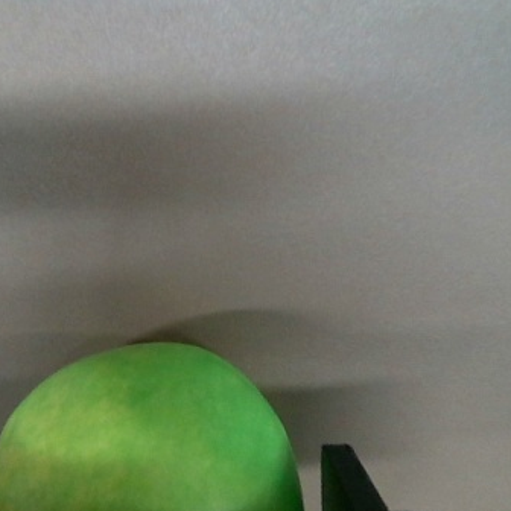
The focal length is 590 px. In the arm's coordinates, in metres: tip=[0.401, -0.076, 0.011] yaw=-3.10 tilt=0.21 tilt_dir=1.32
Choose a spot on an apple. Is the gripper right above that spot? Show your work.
Apple: at (142, 478)
Going straight down, the gripper lands at: (154, 421)
Error right in the picture ≈ 0.004 m
Error up in the picture ≈ 0.026 m (measured in the arm's xy plane; from this camera angle, the point appears below the landing spot)
Picture right, in the arm's axes = (cos(yaw), sin(yaw)) = (cos(-3.10), sin(-3.10)) = (-0.999, -0.042)
Picture up, in the arm's axes = (-sin(yaw), cos(yaw)) = (0.042, -0.999)
Move = error right · picture right + error up · picture up = 0.004 · (-0.999, -0.042) + 0.026 · (0.042, -0.999) = (-0.003, -0.026) m
Target = tip + move = (0.401, -0.076) + (-0.003, -0.026) = (0.398, -0.102) m
Distance to move = √((-0.003)² + (-0.026)²) = 0.026 m
Lined up (within 0.02 m)? 0.026 ≥ 0.02, so no
